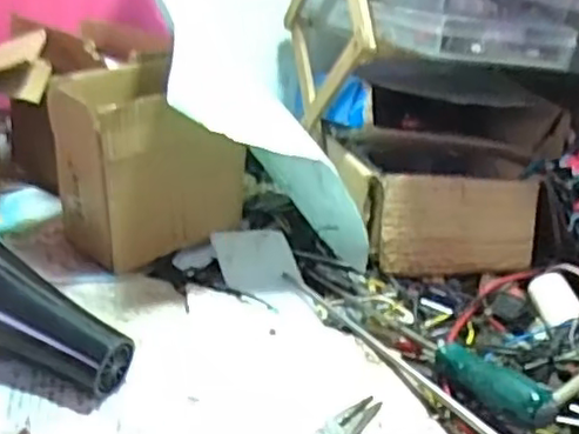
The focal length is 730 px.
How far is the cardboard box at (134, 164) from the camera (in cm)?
65.4
